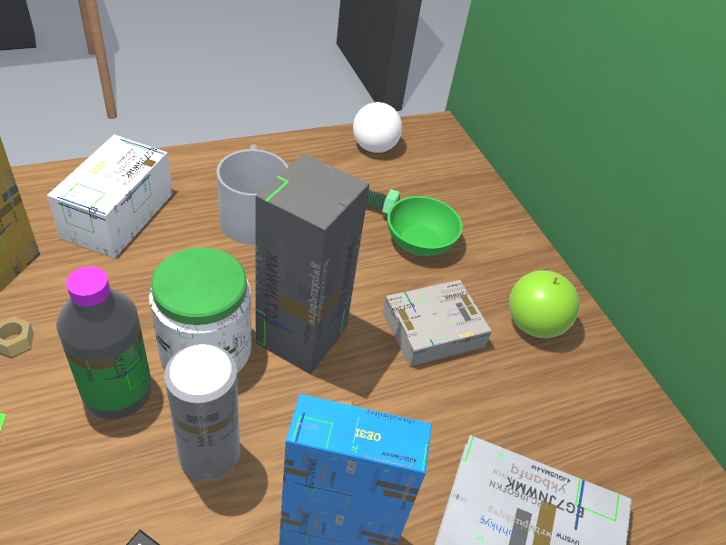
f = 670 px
Estimate depth: the box located at (349, 474). A rough figure will do. Say it as you would aloud.
Forty-four centimetres
i need the depth for the jar located at (201, 303)
A rough figure will do. Say it as you would aloud.
Fifty-eight centimetres
Which is closer: the point at (217, 422), the bowl located at (424, 225)?
The point at (217, 422)
Estimate, in the real 3D scene, the distance from the point at (141, 388) to the point at (573, 482). A rough figure will do. Say it as you would aloud.
Forty centimetres
Quick one: the point at (573, 482) nearer the lens than the point at (73, 84)? Reply YES or NO.
YES
Order the point at (141, 388) and the point at (306, 465) by distance to the camera: which is closest?
The point at (306, 465)
How far away does the point at (214, 299) sit from the point where this was shot? A rough figure will do. Say it as you would aloud.
Fifty-eight centimetres
The point at (309, 303) is less than 100 centimetres from camera, true? Reply YES or NO.
YES
